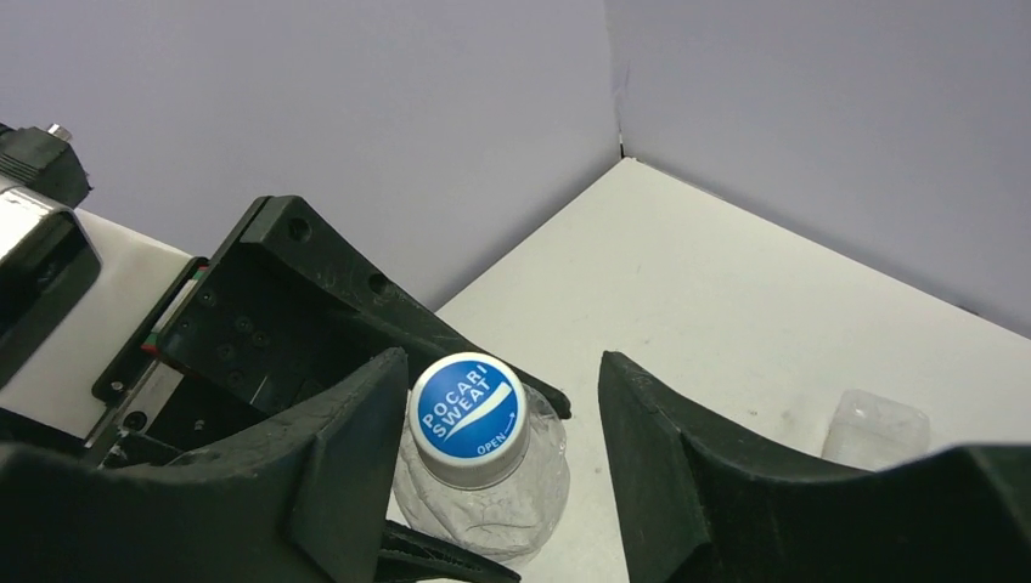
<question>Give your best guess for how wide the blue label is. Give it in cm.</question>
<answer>Probably around 2.4 centimetres.</answer>
